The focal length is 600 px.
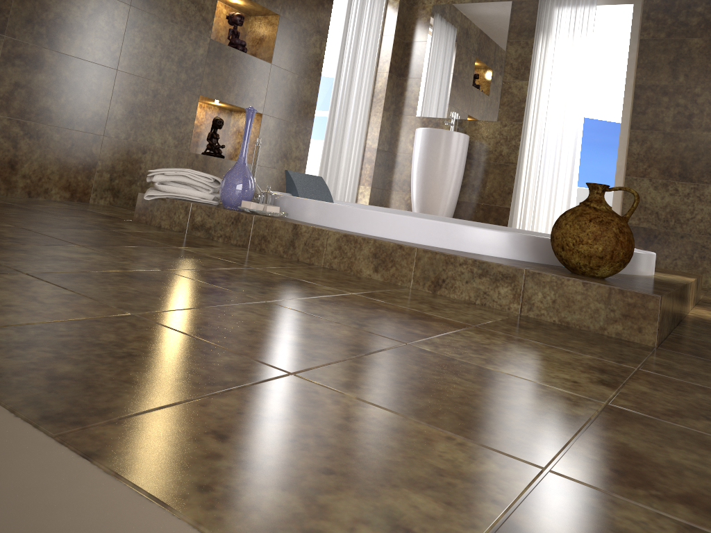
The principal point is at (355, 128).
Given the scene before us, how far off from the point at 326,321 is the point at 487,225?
2610 millimetres

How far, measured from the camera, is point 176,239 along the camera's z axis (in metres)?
2.11

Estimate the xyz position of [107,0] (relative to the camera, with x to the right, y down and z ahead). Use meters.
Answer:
(-1.29, -0.67, 3.11)

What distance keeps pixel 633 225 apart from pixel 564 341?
348cm

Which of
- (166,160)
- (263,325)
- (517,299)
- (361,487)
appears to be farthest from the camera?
(166,160)

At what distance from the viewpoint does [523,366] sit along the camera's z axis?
1.04 metres

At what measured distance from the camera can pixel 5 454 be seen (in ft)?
1.58

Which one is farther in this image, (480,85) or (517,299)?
(480,85)

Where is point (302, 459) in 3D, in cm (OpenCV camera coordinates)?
(-5, 30, 55)

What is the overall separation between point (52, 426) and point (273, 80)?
3.76 metres

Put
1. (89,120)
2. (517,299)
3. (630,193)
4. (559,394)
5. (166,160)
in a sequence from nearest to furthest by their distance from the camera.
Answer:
(559,394) < (517,299) < (89,120) < (166,160) < (630,193)

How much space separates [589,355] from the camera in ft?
4.01

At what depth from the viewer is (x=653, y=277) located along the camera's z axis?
2.18 metres

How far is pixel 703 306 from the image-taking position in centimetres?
274

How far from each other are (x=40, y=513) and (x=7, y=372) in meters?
0.29

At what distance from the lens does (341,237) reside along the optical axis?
198cm

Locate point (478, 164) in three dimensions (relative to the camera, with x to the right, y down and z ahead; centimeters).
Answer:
(105, 31, 515)

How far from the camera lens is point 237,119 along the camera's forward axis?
4273 mm

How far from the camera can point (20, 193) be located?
2805mm

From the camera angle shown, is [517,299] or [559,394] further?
[517,299]

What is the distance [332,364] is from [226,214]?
1458mm

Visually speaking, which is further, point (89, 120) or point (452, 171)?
point (452, 171)

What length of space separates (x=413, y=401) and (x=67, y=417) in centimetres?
41
